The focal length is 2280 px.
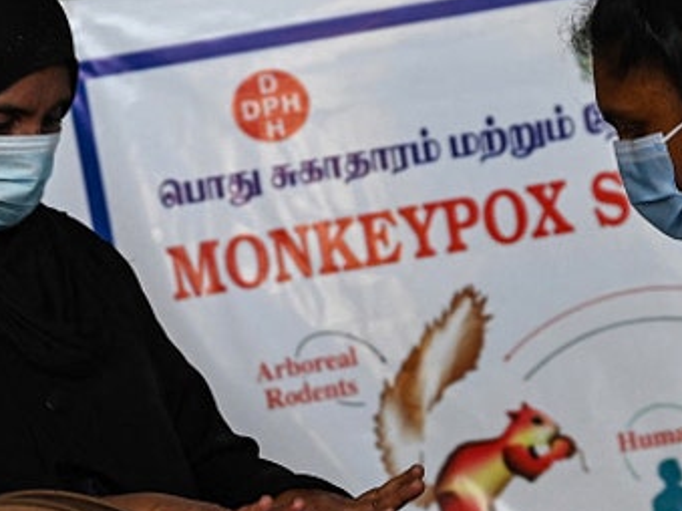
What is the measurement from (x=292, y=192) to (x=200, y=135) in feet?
0.67

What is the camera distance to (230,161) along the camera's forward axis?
430 cm

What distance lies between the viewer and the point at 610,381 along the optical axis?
14.1 ft

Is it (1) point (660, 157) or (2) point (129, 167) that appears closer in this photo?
(1) point (660, 157)

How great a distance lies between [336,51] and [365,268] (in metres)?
0.41

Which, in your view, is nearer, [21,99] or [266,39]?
[21,99]

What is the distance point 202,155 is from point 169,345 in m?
0.94

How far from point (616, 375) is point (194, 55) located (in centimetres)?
100

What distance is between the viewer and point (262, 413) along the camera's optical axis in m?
4.33

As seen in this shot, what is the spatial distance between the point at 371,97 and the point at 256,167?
254mm

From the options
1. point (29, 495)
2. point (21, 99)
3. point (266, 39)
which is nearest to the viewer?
point (29, 495)

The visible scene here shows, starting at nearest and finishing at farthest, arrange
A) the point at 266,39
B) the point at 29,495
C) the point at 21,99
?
the point at 29,495 < the point at 21,99 < the point at 266,39

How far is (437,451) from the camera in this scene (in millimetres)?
4317

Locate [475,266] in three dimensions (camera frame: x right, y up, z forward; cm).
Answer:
(25, -2, 428)

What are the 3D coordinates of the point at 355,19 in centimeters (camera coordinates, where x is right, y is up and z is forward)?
(3, 44, 425)

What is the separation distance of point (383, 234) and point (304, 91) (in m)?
0.31

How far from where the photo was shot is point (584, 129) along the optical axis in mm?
4245

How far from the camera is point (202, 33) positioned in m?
4.27

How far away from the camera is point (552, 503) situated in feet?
14.1

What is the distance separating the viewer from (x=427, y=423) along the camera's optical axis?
4.32 meters

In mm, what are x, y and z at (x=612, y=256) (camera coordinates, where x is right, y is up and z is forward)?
(510, -2, 4277)

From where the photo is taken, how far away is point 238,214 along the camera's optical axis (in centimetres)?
429

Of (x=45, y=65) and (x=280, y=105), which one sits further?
(x=280, y=105)
